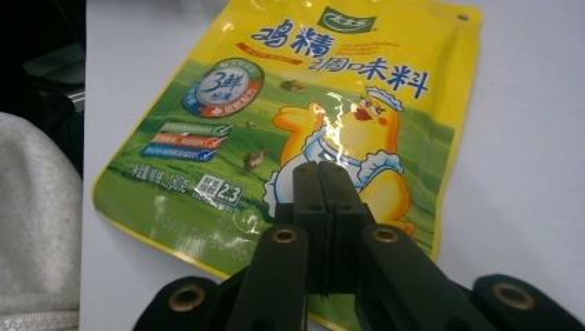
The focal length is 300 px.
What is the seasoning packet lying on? A white surface.
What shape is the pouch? The pouch is roughly rectangular with rounded corners.
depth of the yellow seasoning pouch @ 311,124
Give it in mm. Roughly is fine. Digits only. 129
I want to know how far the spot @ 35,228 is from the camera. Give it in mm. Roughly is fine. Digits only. 154
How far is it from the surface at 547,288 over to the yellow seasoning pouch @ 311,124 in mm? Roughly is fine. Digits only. 108
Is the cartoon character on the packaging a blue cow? No, it's a yellow chicken.
